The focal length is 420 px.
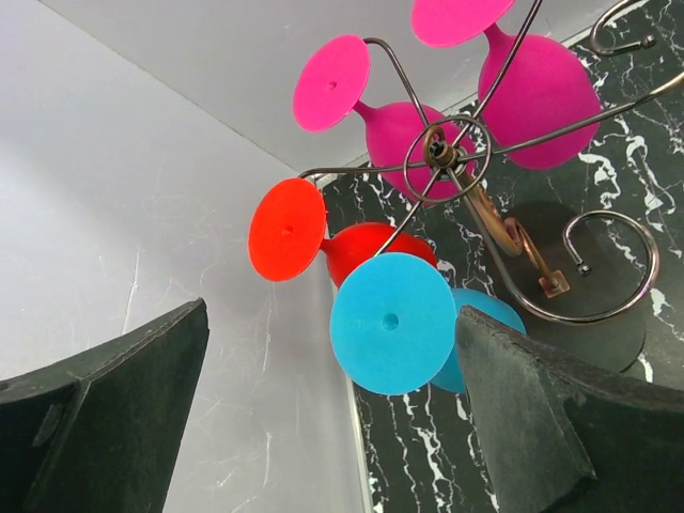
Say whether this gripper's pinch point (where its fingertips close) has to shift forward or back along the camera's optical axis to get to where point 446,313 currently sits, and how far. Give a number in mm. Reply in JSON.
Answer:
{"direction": "forward", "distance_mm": 57}

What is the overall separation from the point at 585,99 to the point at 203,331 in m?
0.322

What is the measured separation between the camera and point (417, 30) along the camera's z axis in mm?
263

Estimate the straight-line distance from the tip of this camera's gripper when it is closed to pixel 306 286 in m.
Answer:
0.523

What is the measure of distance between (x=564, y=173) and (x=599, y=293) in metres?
0.162

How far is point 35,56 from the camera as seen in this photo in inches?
16.76

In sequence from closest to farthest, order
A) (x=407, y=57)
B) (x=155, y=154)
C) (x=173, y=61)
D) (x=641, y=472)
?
(x=641, y=472) → (x=155, y=154) → (x=173, y=61) → (x=407, y=57)

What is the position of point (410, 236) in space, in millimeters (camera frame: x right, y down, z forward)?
(71, -21, 390)

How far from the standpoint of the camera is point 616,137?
1.620ft

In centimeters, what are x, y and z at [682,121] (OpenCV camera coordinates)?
(38.5, -15.3, 45.8)

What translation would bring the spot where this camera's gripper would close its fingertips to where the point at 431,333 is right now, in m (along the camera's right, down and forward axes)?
(0.050, 0.018, 0.059)

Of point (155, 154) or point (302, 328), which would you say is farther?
point (302, 328)

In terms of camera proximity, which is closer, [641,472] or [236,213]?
[641,472]

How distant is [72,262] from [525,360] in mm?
407

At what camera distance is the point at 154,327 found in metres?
0.114

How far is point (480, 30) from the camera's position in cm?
23.4

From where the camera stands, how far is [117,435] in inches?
3.47

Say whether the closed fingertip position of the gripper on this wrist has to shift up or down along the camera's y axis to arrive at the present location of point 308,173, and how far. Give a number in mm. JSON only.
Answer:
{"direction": "up", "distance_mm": 80}

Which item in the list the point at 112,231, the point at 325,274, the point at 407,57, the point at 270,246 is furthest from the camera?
the point at 325,274

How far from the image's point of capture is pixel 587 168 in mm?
503

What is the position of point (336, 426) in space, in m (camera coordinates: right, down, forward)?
(0.003, 0.239, 0.595)

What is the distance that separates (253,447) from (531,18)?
0.473 meters

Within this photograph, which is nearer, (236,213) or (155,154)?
(155,154)

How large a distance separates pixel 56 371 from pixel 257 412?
1.458 feet

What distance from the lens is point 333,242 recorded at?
0.334m

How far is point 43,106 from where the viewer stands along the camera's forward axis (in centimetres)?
41.3

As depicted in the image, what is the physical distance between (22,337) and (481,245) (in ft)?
1.646
